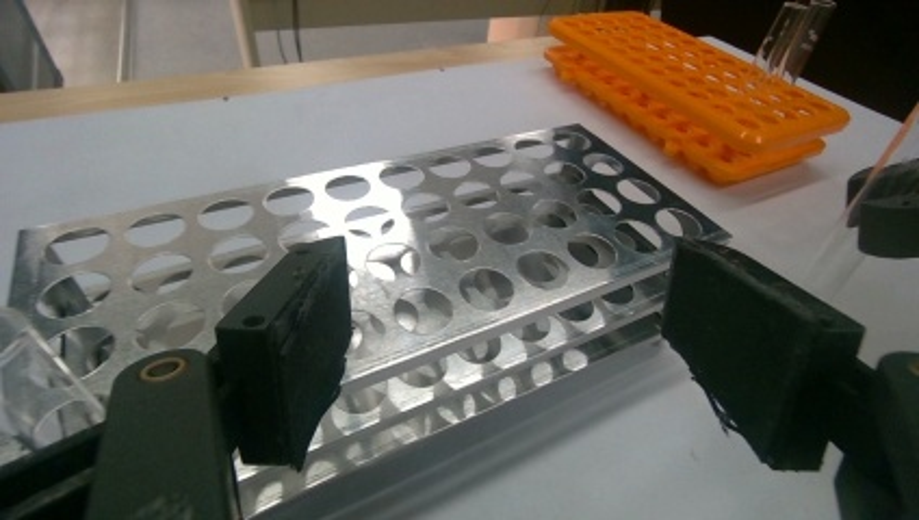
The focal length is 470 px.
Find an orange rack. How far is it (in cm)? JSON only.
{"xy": [731, 120], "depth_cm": 32.9}
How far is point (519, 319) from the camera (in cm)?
15.3
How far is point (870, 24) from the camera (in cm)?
88.3
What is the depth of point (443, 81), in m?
0.441
